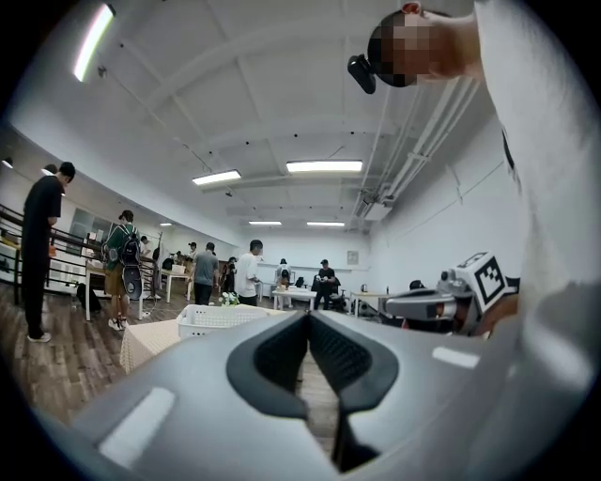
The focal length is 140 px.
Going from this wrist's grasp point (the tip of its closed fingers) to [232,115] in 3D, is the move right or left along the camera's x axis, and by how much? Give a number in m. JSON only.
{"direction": "left", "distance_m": 1.264}

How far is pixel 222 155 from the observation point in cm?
275.5

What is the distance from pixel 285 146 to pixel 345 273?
15.364 feet

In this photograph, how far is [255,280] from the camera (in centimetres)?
210.4

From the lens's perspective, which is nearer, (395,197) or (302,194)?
(395,197)

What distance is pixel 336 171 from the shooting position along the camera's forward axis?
2.99 m

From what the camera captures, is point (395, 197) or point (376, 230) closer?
point (395, 197)

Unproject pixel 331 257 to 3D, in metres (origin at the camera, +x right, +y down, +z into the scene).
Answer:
(1.106, 0.687, 5.422)

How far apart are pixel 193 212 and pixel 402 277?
585.5 cm

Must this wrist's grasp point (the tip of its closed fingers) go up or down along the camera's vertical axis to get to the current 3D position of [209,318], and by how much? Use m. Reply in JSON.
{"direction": "down", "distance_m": 0.313}

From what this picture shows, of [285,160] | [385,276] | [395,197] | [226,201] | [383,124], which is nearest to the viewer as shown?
[383,124]

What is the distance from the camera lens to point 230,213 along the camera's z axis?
5175 mm

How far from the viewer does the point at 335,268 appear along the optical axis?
17.514 ft

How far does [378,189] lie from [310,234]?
10.465 feet

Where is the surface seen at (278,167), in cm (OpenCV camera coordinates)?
(-60.6, -175.7, 317.9)

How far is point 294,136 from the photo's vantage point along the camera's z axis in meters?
2.34

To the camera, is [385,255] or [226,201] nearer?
[385,255]

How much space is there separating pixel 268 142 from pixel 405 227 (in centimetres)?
347.6

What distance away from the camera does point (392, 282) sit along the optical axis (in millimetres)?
3282

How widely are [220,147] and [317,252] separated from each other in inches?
179.69

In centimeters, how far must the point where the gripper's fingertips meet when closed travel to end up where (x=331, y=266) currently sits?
544.7

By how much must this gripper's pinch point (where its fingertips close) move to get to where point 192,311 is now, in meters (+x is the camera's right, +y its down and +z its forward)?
(-0.485, 0.252, 0.367)

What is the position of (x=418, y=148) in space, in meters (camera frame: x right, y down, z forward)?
(1.471, -1.174, 1.330)

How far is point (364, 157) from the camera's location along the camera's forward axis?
103.66 inches

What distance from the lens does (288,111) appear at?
6.068ft

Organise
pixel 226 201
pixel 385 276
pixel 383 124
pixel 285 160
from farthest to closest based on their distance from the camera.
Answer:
pixel 226 201
pixel 385 276
pixel 285 160
pixel 383 124

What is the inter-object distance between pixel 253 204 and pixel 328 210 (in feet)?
8.50
